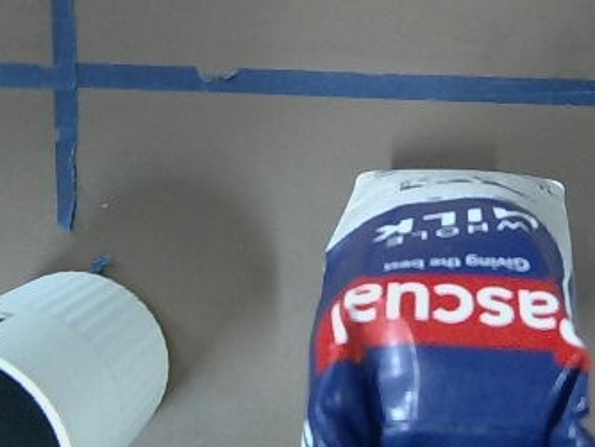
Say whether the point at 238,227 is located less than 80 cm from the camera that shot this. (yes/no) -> yes
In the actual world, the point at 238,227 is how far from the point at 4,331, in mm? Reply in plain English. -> Measured in 3D, the distance from the point at 238,227 to the point at 4,331 is 98 mm.
